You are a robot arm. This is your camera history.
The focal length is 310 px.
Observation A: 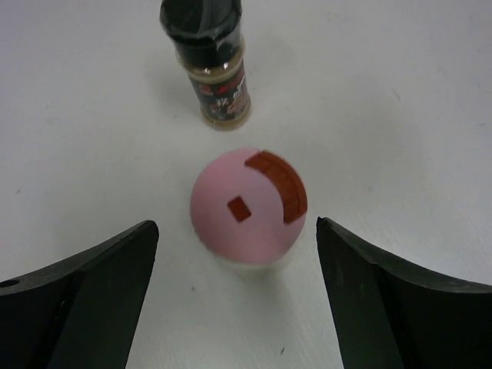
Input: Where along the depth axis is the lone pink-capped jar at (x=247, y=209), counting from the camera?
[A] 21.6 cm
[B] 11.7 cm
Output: B
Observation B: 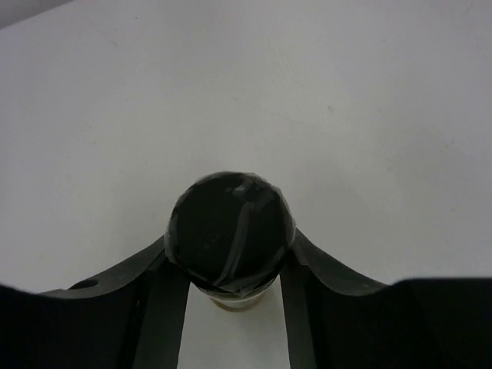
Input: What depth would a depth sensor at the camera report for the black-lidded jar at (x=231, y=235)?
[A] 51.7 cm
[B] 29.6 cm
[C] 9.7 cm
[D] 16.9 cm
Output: C
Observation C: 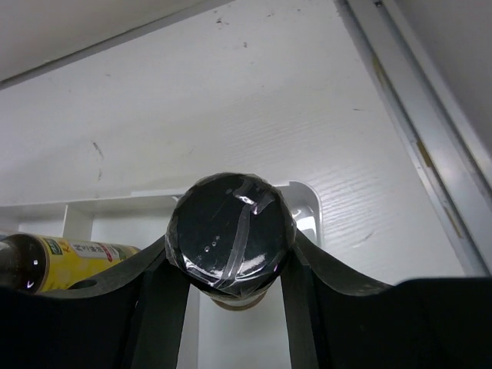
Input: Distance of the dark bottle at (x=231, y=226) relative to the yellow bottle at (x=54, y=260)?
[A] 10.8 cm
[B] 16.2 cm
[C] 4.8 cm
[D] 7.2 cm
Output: A
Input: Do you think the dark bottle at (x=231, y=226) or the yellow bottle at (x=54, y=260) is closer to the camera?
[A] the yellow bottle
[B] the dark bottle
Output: B
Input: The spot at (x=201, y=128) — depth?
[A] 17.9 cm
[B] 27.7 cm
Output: B
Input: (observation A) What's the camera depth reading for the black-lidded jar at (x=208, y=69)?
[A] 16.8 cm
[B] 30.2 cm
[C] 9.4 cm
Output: A
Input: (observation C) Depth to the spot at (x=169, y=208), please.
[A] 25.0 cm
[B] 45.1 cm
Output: A
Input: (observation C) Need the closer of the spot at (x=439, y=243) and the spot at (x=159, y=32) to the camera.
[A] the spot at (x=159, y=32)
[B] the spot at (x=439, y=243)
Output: B
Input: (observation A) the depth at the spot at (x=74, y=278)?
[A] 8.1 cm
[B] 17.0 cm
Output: A
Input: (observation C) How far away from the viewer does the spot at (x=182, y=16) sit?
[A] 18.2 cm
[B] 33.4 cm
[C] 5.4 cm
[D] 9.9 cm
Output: B
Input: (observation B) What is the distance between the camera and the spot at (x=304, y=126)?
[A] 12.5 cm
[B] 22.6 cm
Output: B
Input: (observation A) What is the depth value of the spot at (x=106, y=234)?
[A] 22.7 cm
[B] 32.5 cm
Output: A
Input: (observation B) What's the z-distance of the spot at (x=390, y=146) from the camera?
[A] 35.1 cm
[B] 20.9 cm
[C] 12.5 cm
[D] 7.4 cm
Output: B
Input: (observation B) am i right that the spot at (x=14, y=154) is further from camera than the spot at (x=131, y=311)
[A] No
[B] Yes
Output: B
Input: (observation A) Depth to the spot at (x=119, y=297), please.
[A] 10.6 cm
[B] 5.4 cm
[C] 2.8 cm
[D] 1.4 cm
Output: A
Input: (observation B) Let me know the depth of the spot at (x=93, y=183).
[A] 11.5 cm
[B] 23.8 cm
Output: B
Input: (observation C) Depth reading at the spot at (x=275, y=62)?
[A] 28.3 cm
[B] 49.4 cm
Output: A
